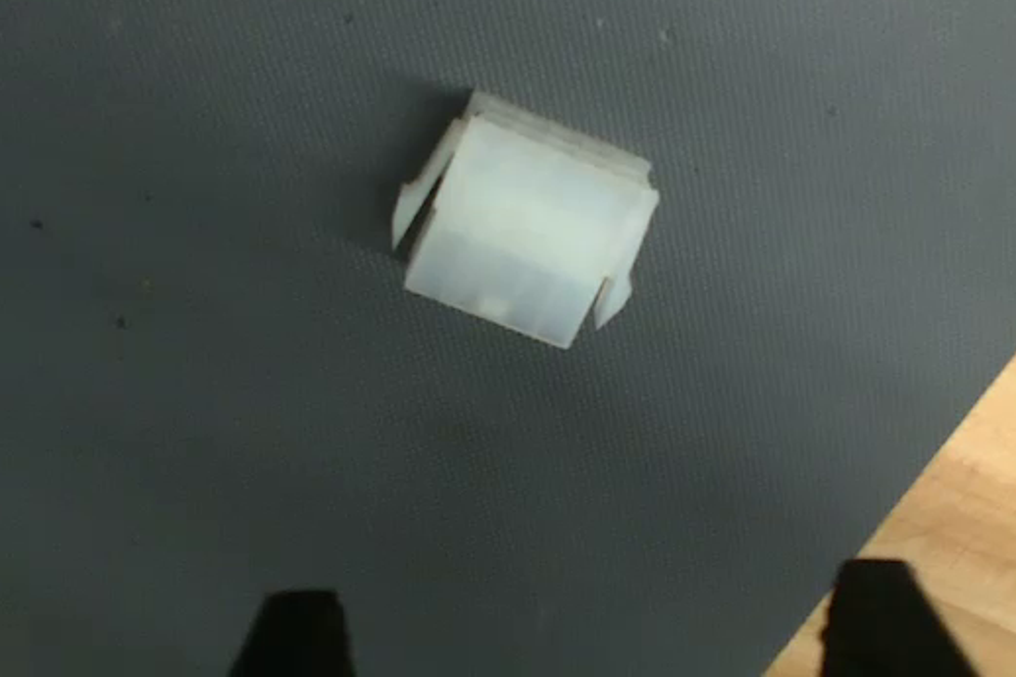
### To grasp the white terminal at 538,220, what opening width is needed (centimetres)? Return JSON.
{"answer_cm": 2.8}

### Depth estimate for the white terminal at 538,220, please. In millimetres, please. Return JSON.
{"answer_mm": 143}

